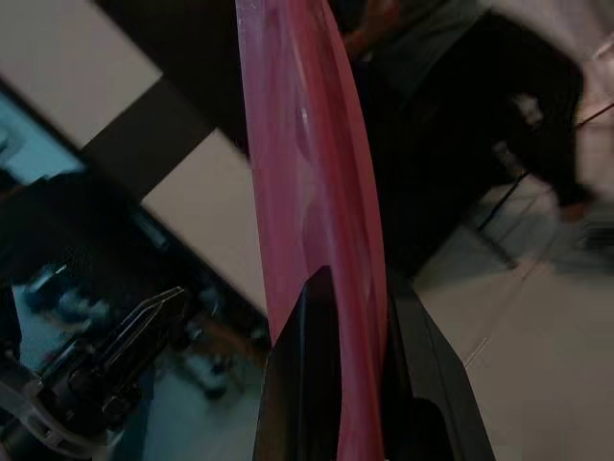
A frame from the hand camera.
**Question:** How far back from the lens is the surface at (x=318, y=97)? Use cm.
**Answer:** about 6.8 centimeters

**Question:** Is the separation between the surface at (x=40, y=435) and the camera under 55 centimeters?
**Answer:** yes

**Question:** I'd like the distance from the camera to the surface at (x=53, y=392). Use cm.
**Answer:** about 23.8 centimeters

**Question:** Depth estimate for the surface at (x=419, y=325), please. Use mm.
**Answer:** about 76 millimeters

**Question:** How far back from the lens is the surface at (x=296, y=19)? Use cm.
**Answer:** about 7.2 centimeters

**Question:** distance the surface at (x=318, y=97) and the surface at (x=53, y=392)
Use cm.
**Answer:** about 26.3 centimeters

